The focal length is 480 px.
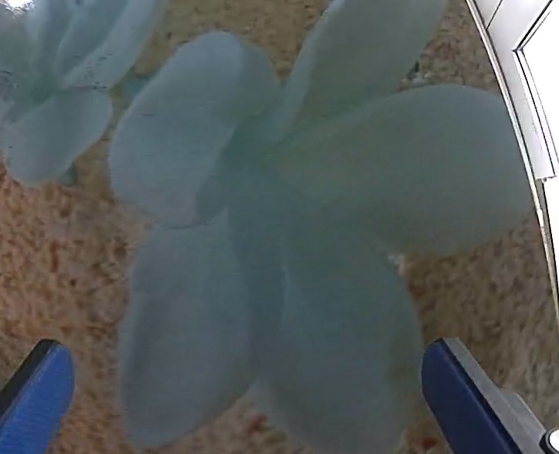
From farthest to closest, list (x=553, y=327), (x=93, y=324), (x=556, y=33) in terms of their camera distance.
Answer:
1. (x=556, y=33)
2. (x=93, y=324)
3. (x=553, y=327)

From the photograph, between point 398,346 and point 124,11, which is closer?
point 398,346

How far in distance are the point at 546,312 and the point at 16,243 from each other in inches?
9.86

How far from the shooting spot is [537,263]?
0.177 meters

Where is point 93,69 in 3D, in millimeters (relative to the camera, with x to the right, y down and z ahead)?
(-91, -77, 212)

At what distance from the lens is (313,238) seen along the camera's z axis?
19.2 centimetres

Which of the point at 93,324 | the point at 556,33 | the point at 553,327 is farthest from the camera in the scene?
the point at 556,33

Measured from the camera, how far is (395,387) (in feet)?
0.604

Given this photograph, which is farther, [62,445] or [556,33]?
[556,33]

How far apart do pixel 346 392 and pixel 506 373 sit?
6.9 centimetres

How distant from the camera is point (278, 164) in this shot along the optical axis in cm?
19.5

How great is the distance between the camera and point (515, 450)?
71 mm

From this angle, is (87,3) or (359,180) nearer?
(359,180)

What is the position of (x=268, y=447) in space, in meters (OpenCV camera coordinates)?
(-0.004, 0.096, 0.191)

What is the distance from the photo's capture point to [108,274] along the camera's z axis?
8.11 inches

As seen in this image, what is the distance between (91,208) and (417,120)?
15.0cm

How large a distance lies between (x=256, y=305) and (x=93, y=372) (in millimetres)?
87

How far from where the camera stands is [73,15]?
216 mm

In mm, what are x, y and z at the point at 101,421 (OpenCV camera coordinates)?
(-84, 95, 204)

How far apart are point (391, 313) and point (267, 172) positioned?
0.252 feet

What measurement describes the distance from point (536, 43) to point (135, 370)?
0.813 m

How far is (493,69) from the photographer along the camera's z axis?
0.183 meters

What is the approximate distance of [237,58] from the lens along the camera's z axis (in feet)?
0.656
